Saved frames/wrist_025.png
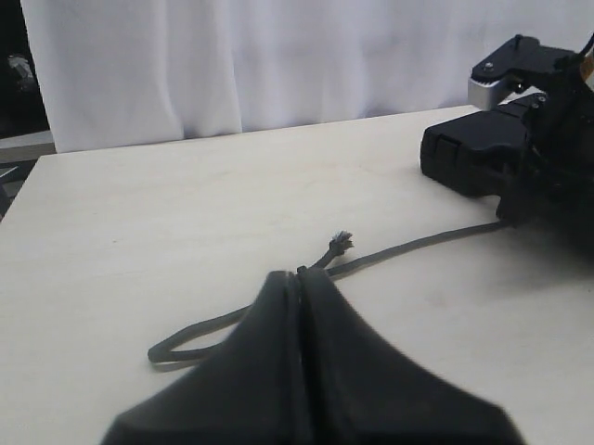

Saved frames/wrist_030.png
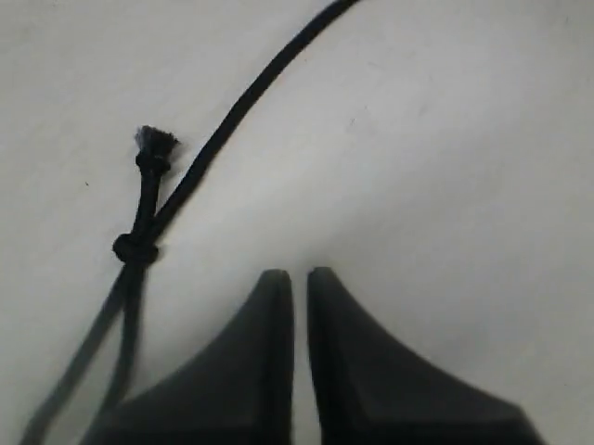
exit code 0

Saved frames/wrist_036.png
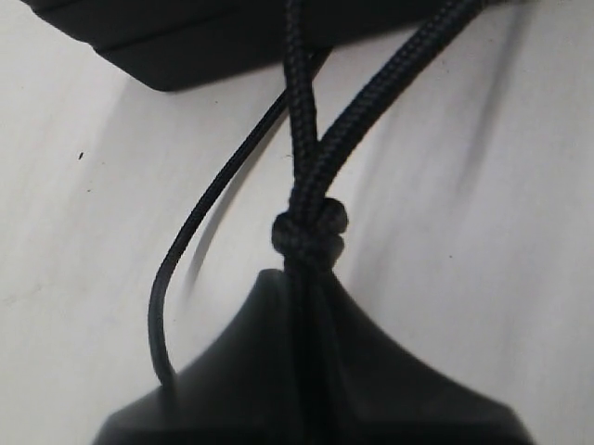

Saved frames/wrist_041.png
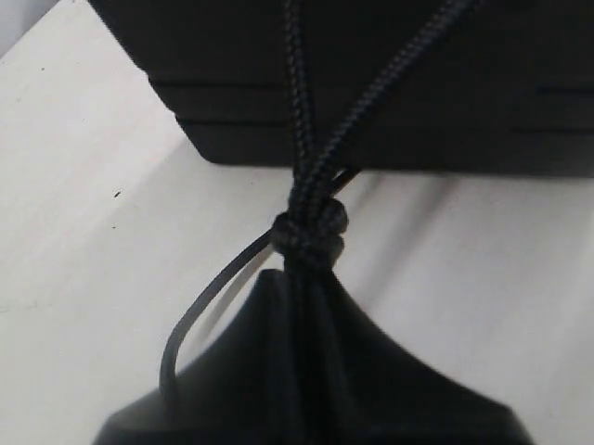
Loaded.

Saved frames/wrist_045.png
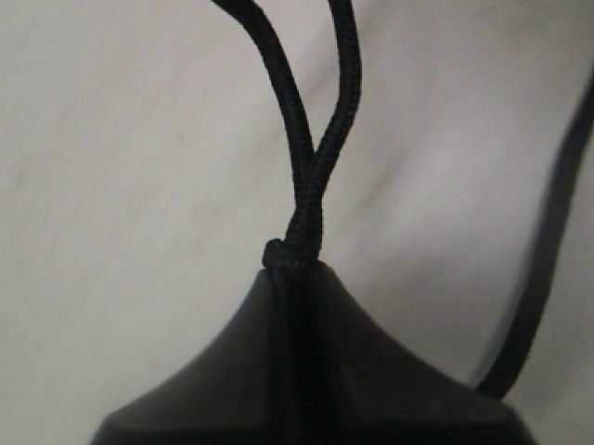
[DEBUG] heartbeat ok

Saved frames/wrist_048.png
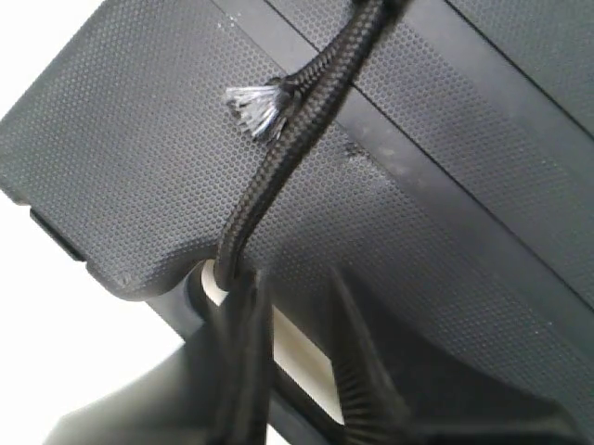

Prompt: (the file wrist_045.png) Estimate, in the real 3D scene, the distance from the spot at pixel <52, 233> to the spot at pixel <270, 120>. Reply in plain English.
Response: The distance separating the spot at pixel <52, 233> and the spot at pixel <270, 120> is roughly 14.6cm.

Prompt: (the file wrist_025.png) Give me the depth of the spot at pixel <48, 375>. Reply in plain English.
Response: From where the picture was taken, the spot at pixel <48, 375> is about 32.0cm away.

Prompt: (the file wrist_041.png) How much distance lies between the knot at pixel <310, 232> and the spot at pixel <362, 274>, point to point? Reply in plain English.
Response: A straight line from the knot at pixel <310, 232> to the spot at pixel <362, 274> would be 17.0cm long.

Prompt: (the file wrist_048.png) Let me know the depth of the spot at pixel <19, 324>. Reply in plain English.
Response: The photo places the spot at pixel <19, 324> at a depth of 19.8cm.

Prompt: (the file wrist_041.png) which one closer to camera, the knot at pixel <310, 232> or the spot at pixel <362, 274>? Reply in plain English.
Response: Comparing how far the knot at pixel <310, 232> and the spot at pixel <362, 274> are from the camera, the nearer is the knot at pixel <310, 232>.

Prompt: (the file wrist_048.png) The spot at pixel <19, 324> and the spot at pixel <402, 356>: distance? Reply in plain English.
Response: Measured in 3D, the distance from the spot at pixel <19, 324> to the spot at pixel <402, 356> is 18.7cm.

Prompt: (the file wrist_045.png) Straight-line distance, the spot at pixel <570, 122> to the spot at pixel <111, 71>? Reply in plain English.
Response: The estimated distance from the spot at pixel <111, 71> to the spot at pixel <570, 122> is 23.4cm.

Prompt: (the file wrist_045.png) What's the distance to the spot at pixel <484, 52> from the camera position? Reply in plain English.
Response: Measured from the camera, the spot at pixel <484, 52> is 19.4cm away.

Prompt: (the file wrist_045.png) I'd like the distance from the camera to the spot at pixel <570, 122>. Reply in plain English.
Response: The camera sees the spot at pixel <570, 122> at a depth of 17.5cm.

